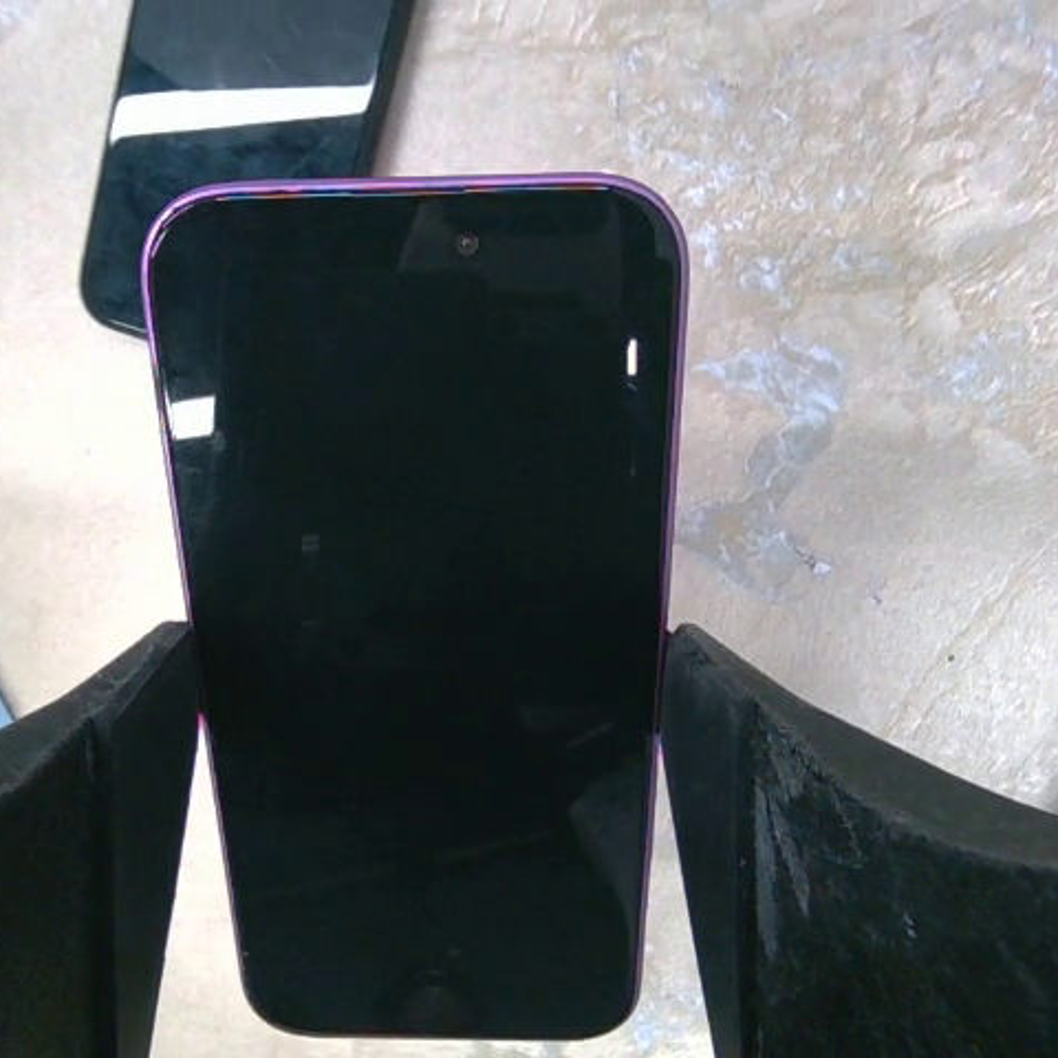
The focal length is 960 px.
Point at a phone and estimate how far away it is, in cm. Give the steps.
Pixel: (419, 552)
Opposite edges: (189, 615), (665, 606)
Size in pixels = √((665 − 189)² + (615 − 606)²) = 476 px
True size ≈ 6.9 cm
Distance = focal length × true size ÷ size in pixels = 960 × 6.9 ÷ 476 = 13.9 cm
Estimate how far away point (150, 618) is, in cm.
27.6
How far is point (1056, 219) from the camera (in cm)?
19.2
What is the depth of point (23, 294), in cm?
27.0
